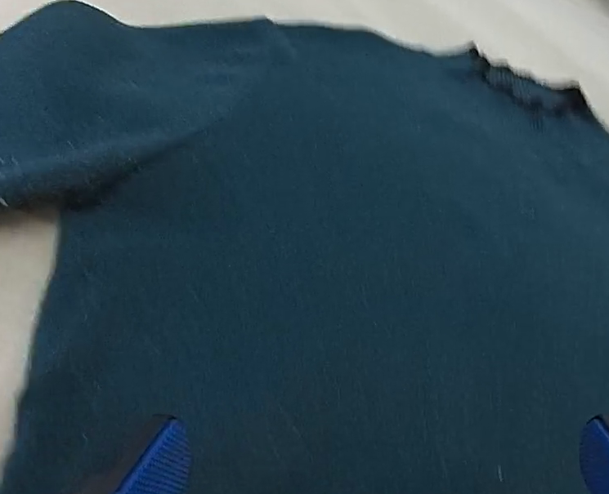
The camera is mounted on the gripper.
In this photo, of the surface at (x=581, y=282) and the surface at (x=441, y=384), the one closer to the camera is the surface at (x=441, y=384).
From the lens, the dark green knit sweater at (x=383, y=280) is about 177 millimeters away.
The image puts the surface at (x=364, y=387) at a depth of 151 millimeters.
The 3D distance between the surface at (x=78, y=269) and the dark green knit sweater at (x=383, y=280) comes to 105 millimeters.
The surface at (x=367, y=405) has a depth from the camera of 147 millimeters.
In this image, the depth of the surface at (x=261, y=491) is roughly 124 millimeters.
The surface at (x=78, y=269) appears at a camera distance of 147 millimeters.
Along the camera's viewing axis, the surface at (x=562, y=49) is 401 millimeters out.
